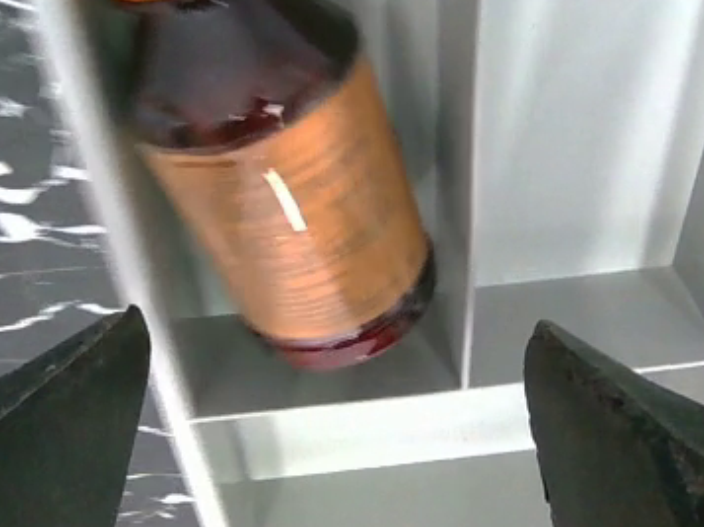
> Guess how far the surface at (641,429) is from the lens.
Depth: 9.0 cm.
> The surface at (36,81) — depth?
The camera is 16.0 cm from the surface at (36,81).
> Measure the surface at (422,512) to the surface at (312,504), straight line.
Just about 3.6 cm.
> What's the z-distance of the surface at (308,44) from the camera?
Roughly 12.3 cm from the viewpoint.
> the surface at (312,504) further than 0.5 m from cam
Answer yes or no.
No.
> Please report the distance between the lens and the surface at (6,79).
It's 15.9 cm away.
